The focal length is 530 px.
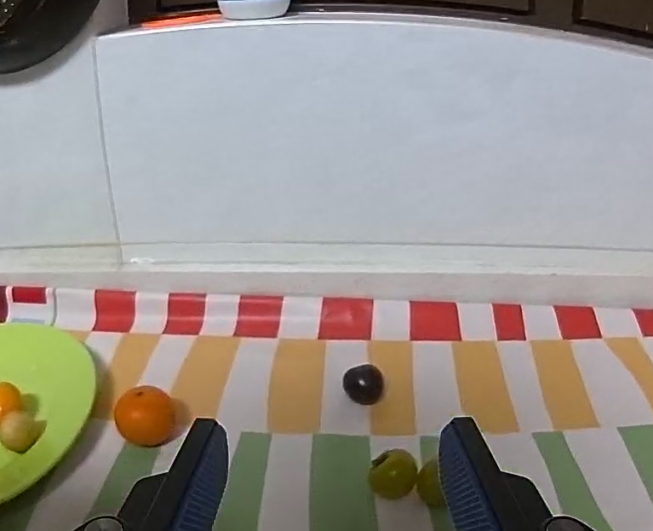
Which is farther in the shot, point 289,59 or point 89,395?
point 289,59

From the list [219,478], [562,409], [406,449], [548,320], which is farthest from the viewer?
[548,320]

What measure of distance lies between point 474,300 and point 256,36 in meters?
0.29

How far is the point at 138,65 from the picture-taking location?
1.240 feet

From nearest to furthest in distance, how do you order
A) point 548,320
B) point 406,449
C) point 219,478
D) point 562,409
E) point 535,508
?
point 535,508 < point 219,478 < point 406,449 < point 562,409 < point 548,320

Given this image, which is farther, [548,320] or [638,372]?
[548,320]

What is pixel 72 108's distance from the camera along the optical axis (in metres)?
0.39

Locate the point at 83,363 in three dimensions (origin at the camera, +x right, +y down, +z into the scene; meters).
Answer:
(-0.182, 0.072, 0.360)

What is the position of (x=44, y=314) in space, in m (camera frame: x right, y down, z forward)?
(-0.268, 0.044, 0.447)

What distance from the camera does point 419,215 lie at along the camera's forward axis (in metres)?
0.43

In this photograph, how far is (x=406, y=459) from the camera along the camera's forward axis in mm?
279

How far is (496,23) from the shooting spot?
0.40 meters

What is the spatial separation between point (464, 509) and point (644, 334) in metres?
0.42

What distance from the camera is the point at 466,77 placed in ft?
1.25

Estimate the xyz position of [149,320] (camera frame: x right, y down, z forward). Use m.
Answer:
(-0.157, 0.048, 0.445)

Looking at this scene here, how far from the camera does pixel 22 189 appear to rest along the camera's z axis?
0.43 m

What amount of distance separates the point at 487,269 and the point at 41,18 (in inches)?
16.69

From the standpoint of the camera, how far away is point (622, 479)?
27.9 centimetres

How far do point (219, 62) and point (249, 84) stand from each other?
0.097 feet

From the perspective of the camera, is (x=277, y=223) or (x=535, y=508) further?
(x=277, y=223)

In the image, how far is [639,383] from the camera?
1.190 ft

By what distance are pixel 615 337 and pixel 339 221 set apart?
0.883 feet

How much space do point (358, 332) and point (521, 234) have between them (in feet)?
0.55
